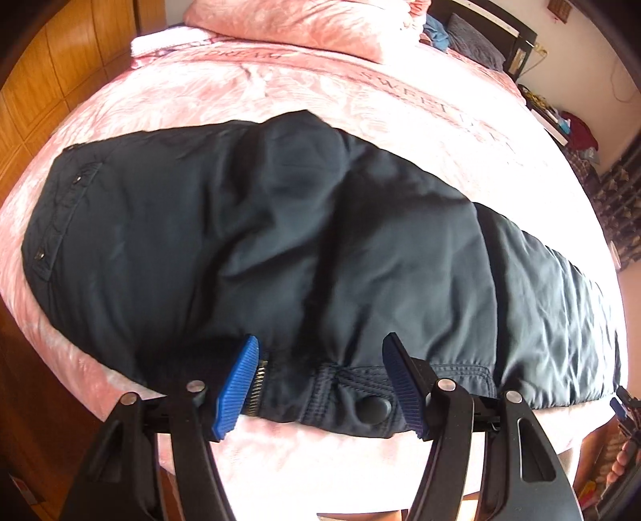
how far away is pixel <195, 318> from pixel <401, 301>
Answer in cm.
12.5 cm
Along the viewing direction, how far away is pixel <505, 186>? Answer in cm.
28.3 cm
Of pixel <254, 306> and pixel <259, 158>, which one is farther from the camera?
pixel <259, 158>
